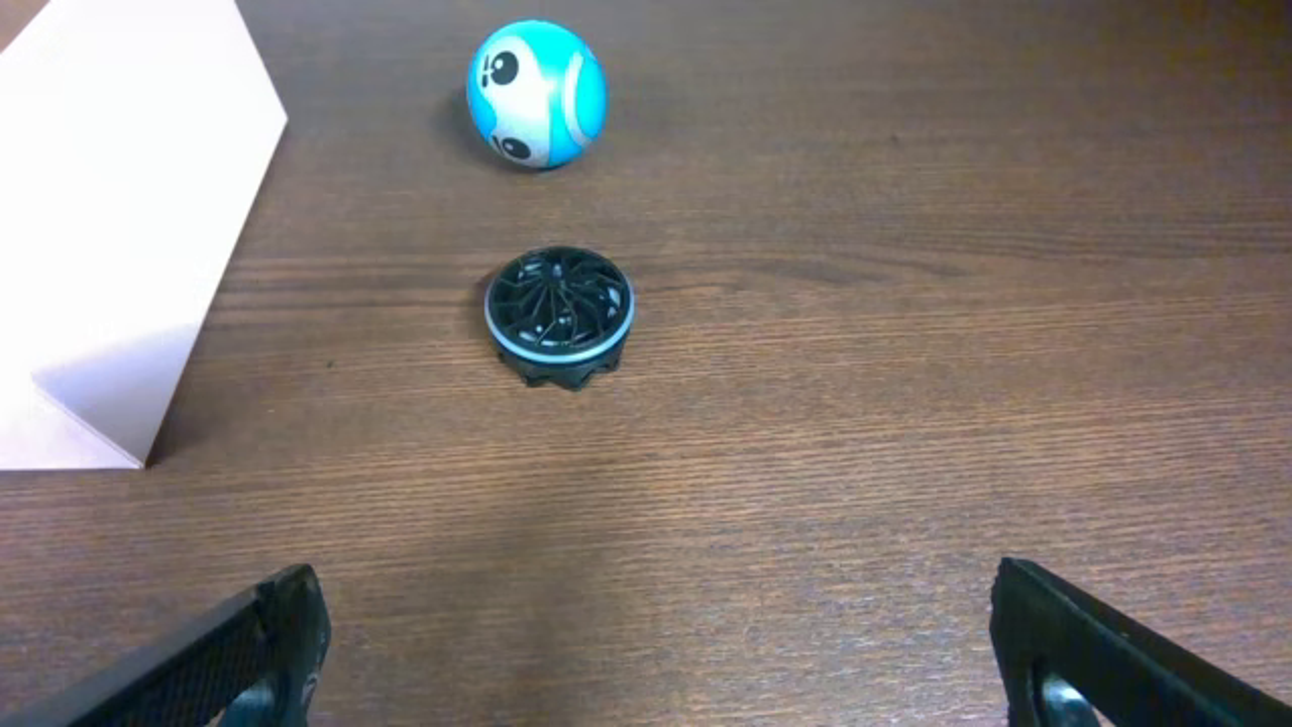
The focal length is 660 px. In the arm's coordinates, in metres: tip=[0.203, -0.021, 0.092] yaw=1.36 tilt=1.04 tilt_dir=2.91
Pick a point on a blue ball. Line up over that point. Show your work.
Blue ball: at (535, 79)
Spot straight below the gripper: (624, 707)
Offset right in the picture ≈ -0.042 m
Offset up in the picture ≈ 0.218 m
Picture right, in the arm's axes = (cos(yaw), sin(yaw)) = (cos(1.36), sin(1.36)) = (0.209, 0.978)
Picture up, in the arm's axes = (-sin(yaw), cos(yaw)) = (-0.978, 0.209)
Move = offset right × picture right + offset up × picture up = -0.042 × (0.209, 0.978) + 0.218 × (-0.978, 0.209) = (-0.222, 0.004) m
Target = tip + move = (0.203, -0.021) + (-0.222, 0.004) = (-0.019, -0.017) m
Distance to move = √((-0.222)² + 0.004²) = 0.222 m
Lined up before the move (within 0.02 m)? 0.222 ≥ 0.02, so no
